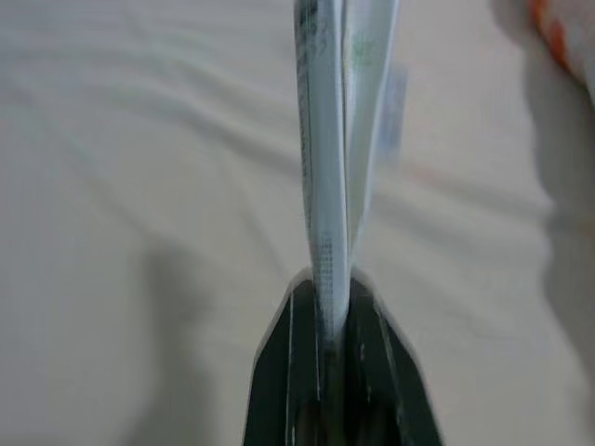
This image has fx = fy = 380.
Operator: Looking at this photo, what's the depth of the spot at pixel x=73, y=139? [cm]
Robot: The depth is 29 centimeters.
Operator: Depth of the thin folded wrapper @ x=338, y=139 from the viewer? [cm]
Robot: The depth is 8 centimeters.
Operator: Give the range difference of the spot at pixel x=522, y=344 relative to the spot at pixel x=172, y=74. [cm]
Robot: Estimated -13 centimeters.
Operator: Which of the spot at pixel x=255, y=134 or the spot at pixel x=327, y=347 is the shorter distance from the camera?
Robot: The spot at pixel x=327, y=347 is closer.
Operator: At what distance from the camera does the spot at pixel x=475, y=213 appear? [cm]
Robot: Roughly 27 centimeters from the viewpoint.
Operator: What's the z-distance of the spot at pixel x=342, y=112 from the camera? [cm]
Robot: The camera is 8 centimeters from the spot at pixel x=342, y=112.
